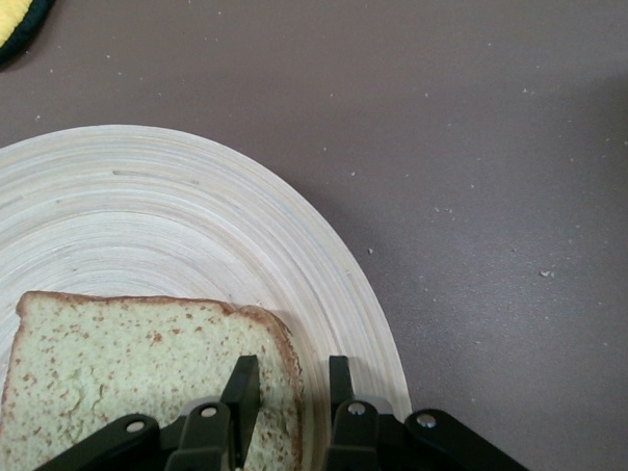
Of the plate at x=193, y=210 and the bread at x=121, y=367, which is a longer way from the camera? My answer is the plate.
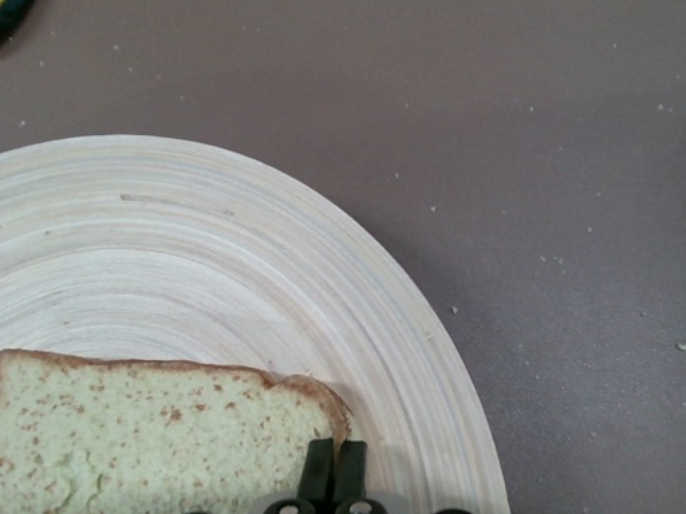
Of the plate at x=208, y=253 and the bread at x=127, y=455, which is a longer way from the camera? My answer is the plate.
